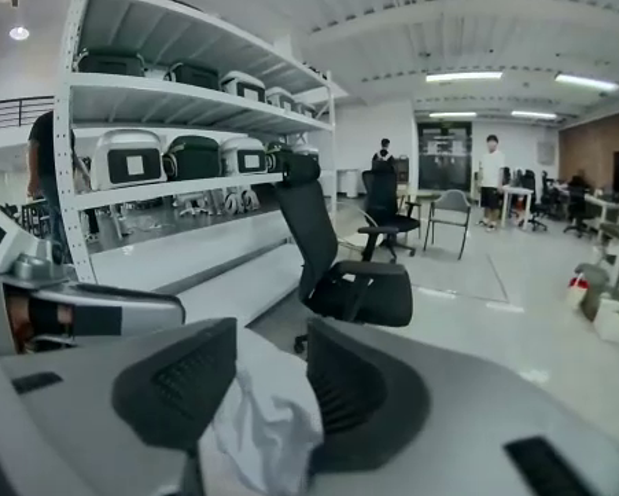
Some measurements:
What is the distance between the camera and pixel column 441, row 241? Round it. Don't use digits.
Two hundred seventy-seven centimetres
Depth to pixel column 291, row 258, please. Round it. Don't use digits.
Two hundred centimetres
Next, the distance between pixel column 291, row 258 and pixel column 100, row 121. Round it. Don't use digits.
One hundred eighty-three centimetres
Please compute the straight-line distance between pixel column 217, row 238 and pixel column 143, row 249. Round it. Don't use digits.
Forty-five centimetres
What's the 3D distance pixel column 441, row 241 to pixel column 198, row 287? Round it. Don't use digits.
Three hundred one centimetres
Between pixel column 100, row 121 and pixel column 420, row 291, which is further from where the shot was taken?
Pixel column 420, row 291
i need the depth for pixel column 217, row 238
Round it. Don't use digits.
One hundred eighteen centimetres
